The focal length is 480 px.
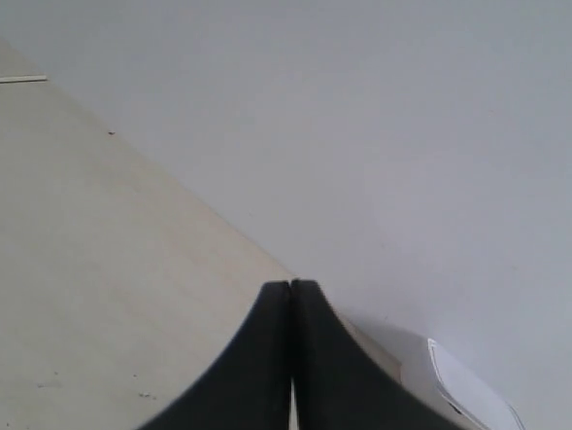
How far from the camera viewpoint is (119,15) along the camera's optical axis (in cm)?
62.8

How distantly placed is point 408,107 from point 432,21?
10.3cm

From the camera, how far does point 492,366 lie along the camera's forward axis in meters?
0.707

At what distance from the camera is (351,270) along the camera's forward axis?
69.6 cm

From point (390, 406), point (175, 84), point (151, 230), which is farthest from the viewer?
point (175, 84)

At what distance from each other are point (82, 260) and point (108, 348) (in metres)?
0.096

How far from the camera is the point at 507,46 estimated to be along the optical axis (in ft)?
1.834

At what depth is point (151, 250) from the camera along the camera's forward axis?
52.5 centimetres

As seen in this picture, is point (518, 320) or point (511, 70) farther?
point (518, 320)

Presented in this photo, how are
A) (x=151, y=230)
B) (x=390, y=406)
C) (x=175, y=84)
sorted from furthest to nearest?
(x=175, y=84) → (x=151, y=230) → (x=390, y=406)

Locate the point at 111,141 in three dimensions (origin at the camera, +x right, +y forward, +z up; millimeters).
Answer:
(-241, 657, 101)

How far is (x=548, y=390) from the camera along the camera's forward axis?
0.704 m

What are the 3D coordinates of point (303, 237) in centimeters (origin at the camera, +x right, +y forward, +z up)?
(2.5, 69.2, -3.3)

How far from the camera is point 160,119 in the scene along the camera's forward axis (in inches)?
26.33

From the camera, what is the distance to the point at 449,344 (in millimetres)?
709

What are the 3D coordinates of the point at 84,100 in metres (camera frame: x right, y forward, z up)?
(-0.287, 0.680, 0.163)

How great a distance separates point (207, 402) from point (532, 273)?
26.54 inches

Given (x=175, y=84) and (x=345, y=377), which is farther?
(x=175, y=84)

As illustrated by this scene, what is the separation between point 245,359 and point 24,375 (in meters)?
0.301

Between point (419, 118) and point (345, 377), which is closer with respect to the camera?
point (345, 377)

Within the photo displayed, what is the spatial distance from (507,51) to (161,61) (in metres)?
0.437

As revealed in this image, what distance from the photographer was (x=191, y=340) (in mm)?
459

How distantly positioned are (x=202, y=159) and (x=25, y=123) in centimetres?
22.3
